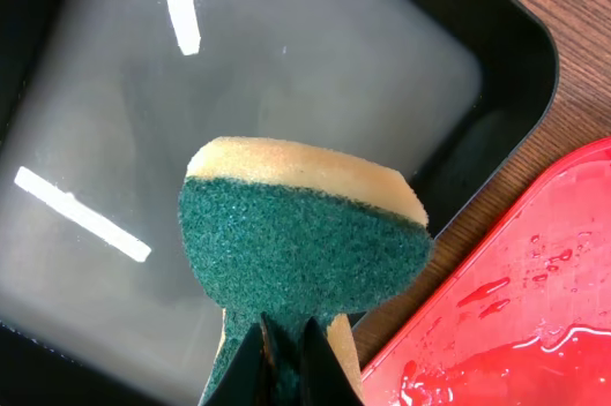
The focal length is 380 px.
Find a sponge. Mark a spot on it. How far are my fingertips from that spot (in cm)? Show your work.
Where the fingertips would meet: at (283, 341), depth: about 9.5 cm
Sponge: at (303, 218), depth: about 8.0 cm
Ahead = object depth - fingertip depth = 8.0 - 9.5 = -1.5 cm
Right of the fingertips: about 0.4 cm
Down from the fingertips: about -3.2 cm
Total distance = sqrt(ahead^2 + right^2 + down^2) = sqrt((-1.5)^2 + 0.4^2 + (-3.2)^2) = 3.6 cm
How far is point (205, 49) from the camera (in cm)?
16.2
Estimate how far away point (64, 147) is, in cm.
17.9
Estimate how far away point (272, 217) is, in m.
0.08
